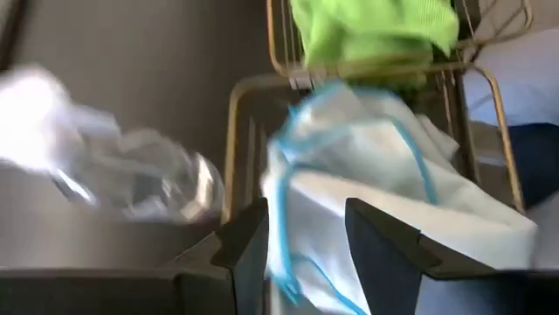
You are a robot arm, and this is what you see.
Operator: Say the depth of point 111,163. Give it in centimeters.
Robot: 21.2 cm
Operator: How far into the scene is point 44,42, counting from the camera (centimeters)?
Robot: 50.5 cm
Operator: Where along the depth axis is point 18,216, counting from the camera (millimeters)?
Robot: 422 mm
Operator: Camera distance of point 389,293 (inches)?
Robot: 2.8 in
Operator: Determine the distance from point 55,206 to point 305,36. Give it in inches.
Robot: 16.9 in
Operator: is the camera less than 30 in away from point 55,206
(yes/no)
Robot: yes
